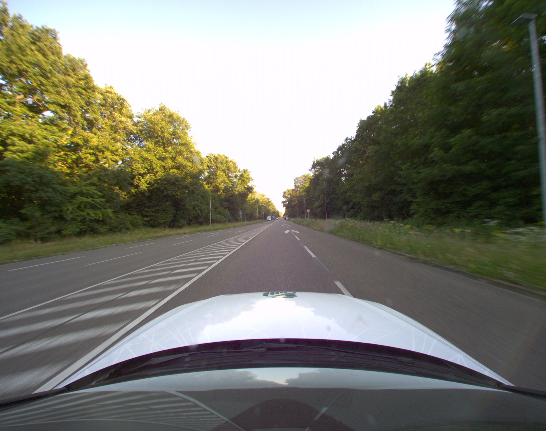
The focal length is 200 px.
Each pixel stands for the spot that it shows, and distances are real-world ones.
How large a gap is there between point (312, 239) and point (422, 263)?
27.2 feet

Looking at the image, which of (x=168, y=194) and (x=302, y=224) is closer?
(x=168, y=194)

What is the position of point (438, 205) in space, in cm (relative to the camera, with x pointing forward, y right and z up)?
(1255, 990, 53)

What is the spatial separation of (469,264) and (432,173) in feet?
27.3

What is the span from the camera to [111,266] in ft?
26.4

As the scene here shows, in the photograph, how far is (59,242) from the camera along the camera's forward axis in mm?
18186

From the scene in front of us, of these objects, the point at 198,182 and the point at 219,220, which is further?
the point at 219,220

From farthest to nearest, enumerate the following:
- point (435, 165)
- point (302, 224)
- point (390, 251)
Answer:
point (302, 224) > point (435, 165) > point (390, 251)

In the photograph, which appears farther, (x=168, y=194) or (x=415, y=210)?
(x=168, y=194)

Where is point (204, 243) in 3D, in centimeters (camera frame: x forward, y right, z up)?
(1447, -512, -204)

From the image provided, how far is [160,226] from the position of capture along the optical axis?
32419 mm

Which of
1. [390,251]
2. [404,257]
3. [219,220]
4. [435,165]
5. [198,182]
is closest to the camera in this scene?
[404,257]

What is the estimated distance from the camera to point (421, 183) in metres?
12.6

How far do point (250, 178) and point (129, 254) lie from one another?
166 ft

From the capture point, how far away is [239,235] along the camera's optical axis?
2012cm

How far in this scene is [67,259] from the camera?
1162 centimetres

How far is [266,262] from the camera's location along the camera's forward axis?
7.16 meters

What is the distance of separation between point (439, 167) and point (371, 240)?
5565 mm

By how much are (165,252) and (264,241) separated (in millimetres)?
5809

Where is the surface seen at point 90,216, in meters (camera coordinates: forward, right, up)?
(20.69, -18.90, -0.26)

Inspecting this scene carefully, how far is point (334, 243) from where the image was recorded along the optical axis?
12.0m

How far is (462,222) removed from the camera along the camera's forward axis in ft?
36.5

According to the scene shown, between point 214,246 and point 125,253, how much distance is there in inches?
196
